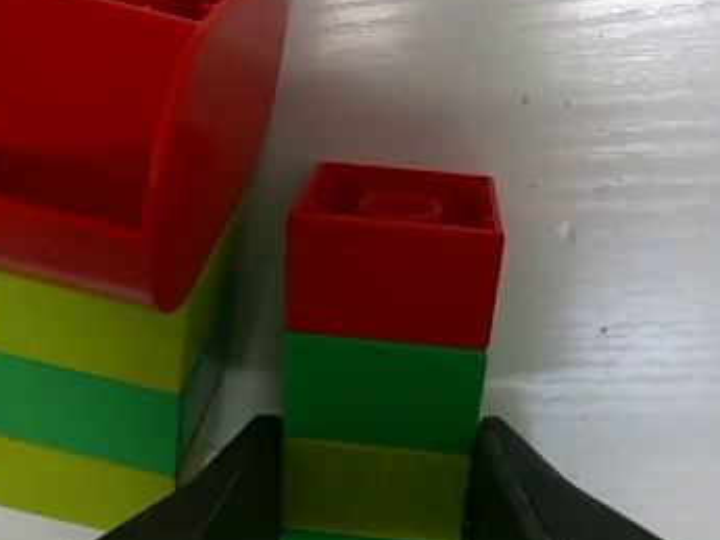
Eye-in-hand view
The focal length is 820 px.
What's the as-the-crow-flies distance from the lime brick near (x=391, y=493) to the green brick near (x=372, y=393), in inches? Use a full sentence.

The 3D distance between the lime brick near (x=391, y=493) and the green brick near (x=372, y=393) comes to 0.8 in.

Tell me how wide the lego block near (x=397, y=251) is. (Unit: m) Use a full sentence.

The lego block near (x=397, y=251) has a width of 0.031 m.

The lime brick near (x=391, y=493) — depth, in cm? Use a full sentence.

The lime brick near (x=391, y=493) has a depth from the camera of 13.7 cm.

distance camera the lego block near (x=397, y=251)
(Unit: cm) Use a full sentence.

In camera coordinates, the lego block near (x=397, y=251) has a depth of 12.0 cm.

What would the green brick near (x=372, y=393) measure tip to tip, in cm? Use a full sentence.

In real life, the green brick near (x=372, y=393) is about 3.1 cm long.

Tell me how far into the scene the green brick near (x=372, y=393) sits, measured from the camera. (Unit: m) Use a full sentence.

The green brick near (x=372, y=393) is at a depth of 0.130 m.

